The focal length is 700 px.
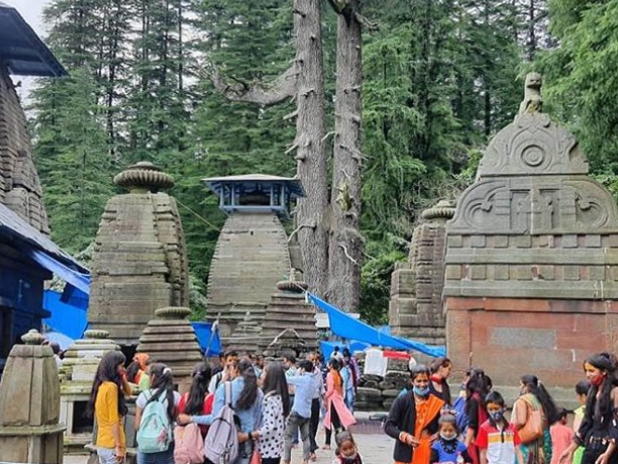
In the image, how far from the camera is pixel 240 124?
35372 mm

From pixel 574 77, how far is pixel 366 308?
68.3 ft

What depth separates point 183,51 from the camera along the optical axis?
132 feet

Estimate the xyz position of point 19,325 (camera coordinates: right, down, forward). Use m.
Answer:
(-7.90, 2.53, 18.56)

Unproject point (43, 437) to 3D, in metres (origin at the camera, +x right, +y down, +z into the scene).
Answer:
(-3.22, 2.49, 8.22)

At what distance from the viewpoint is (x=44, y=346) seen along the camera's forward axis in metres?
8.62

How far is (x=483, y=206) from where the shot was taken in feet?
32.8

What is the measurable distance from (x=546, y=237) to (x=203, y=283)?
84.0ft

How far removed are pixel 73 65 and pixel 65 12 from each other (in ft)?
11.5

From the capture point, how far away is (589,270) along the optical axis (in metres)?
9.59

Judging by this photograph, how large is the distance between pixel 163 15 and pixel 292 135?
1241 centimetres

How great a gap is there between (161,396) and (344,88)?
803 inches

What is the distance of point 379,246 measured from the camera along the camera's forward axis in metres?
32.2

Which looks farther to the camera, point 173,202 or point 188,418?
point 173,202

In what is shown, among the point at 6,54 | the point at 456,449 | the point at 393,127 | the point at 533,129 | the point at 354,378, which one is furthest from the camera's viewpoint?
the point at 393,127

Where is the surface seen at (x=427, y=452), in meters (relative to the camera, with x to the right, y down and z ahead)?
(1.01, 1.87, 5.93)

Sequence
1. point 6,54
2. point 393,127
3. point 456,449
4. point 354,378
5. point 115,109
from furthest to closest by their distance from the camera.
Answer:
point 115,109
point 393,127
point 6,54
point 354,378
point 456,449

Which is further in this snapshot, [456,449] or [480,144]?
[480,144]

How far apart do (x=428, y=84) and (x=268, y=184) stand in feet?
53.1

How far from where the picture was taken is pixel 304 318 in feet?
52.1

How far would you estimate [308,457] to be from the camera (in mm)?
10380

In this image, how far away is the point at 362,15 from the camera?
85.0 feet
